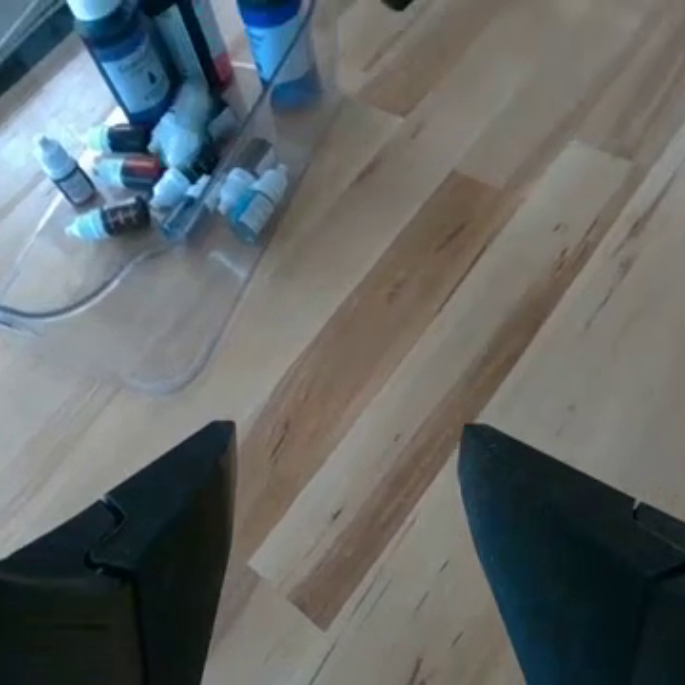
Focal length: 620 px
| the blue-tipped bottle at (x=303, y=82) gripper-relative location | 1.0cm left, then 7.9cm up, then 30.3cm forward |
